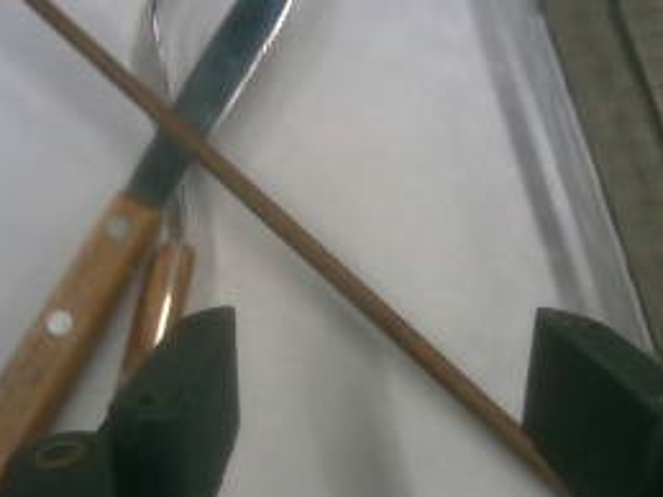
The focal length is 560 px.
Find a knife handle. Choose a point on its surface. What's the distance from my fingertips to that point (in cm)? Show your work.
Where the fingertips would meet: pixel (376, 340), depth ~ 11.2 cm
Knife handle: pixel (26, 398), depth ~ 13.3 cm
Ahead = object depth - fingertip depth = 13.3 - 11.2 = 2.1 cm
Right of the fingertips ~ -8.2 cm
Down from the fingertips ~ 1.5 cm
Straight-line distance = sqrt(ahead**2 + right**2 + down**2) = sqrt(2.1**2 + (-8.2)**2 + 1.5**2) = 8.6 cm
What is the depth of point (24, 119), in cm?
16.2
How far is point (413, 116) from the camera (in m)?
0.179
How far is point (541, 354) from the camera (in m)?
0.095
